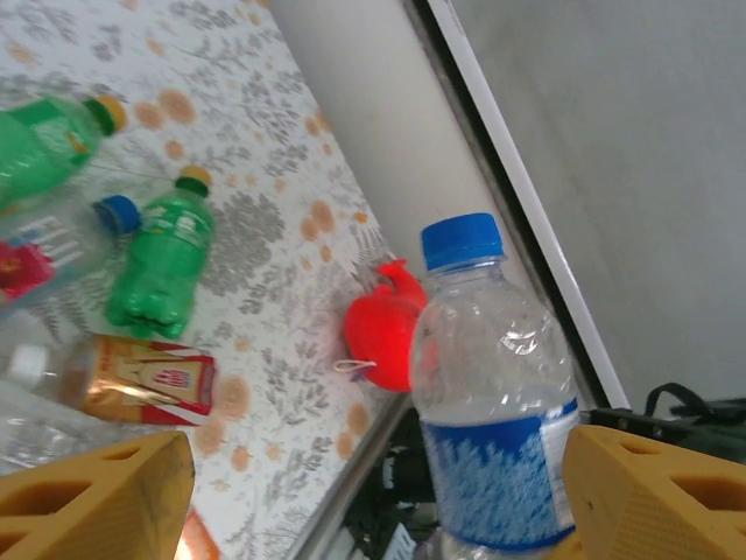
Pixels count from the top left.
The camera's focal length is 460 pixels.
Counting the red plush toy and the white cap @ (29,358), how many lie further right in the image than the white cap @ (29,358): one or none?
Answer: One
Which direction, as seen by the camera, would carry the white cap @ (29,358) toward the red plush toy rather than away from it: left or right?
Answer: Right
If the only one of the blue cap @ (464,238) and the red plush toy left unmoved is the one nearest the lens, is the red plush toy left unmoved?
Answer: No
